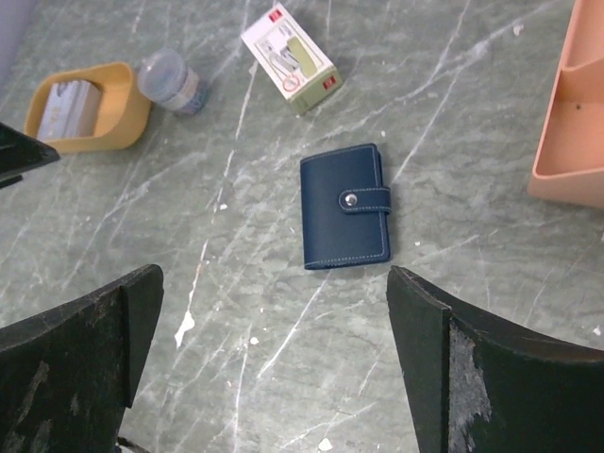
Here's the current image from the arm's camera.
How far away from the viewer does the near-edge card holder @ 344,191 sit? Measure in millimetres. 354 millimetres.
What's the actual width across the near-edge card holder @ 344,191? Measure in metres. 0.08 metres.
